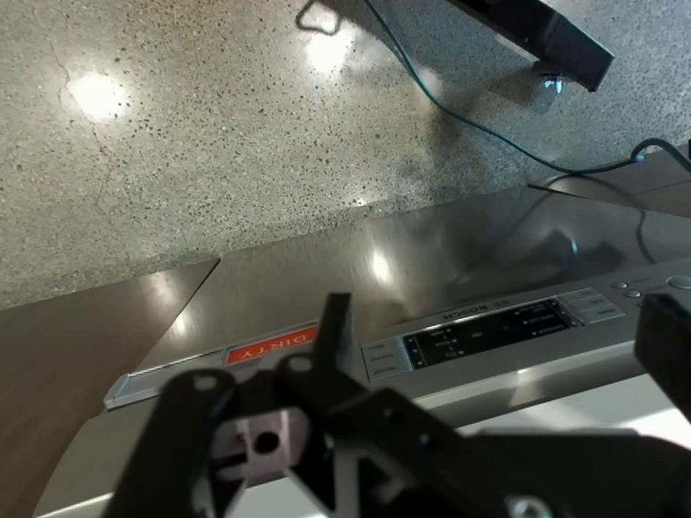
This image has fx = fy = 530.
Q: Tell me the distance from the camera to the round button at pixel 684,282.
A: ~0.367 m
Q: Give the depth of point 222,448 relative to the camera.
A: ~0.099 m
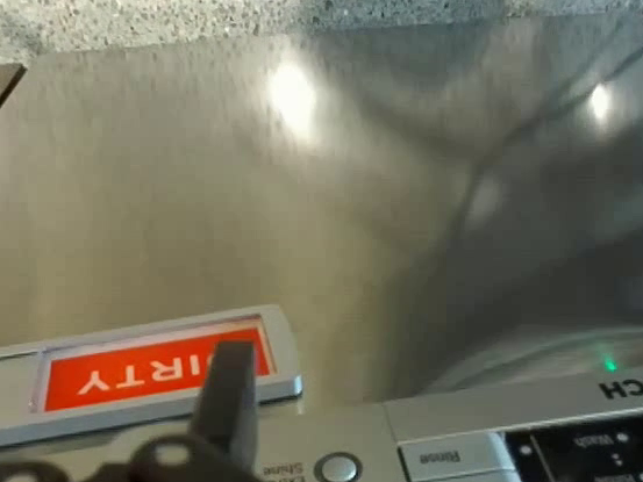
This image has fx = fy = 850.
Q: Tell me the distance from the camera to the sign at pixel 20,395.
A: ~0.273 m
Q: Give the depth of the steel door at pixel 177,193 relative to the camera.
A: ~0.456 m
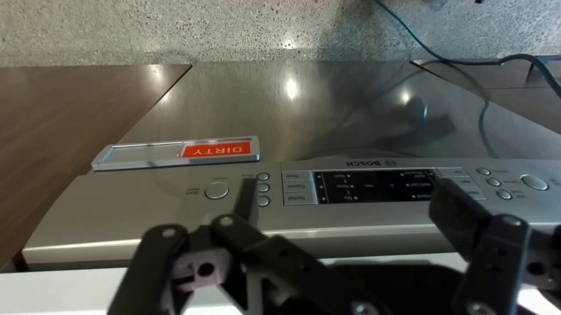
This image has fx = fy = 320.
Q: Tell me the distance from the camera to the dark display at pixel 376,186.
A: ~0.291 m
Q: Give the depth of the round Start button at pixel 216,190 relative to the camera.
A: ~0.285 m
